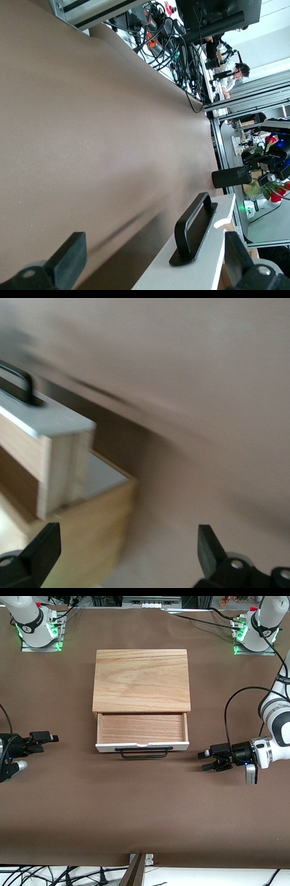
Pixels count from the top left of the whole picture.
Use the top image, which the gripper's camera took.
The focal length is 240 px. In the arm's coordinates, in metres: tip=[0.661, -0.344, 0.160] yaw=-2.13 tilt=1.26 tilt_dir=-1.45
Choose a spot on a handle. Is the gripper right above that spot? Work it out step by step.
Handle: pixel (193, 229)
Where the gripper would land: (2, 252)
Offset right in the picture ≈ 0.170 m
Offset up in the picture ≈ 0.040 m
Picture right, in the arm's axes = (cos(yaw), sin(yaw)) = (cos(-2.13), sin(-2.13)) = (-0.531, -0.848)
Picture up, in the arm's axes = (-sin(yaw), cos(yaw)) = (0.848, -0.531)
Move = offset right × picture right + offset up × picture up = 0.170 × (-0.531, -0.848) + 0.040 × (0.848, -0.531) = (-0.056, -0.165) m
New position = tip + move = (0.661, -0.344) + (-0.056, -0.165) = (0.605, -0.509) m
Distance to move = √((-0.056)² + (-0.165)²) = 0.174 m
Lined up (within 0.02 m)? 0.174 ≥ 0.02, so no
